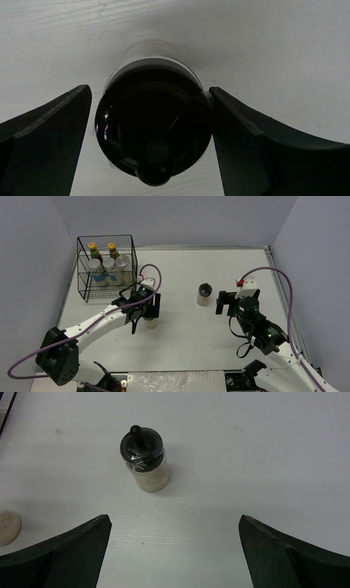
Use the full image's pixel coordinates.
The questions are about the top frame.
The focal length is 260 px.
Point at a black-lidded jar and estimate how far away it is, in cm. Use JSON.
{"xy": [154, 127], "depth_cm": 12.1}
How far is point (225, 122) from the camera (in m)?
0.112
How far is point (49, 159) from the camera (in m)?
0.098
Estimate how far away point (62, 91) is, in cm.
23.6
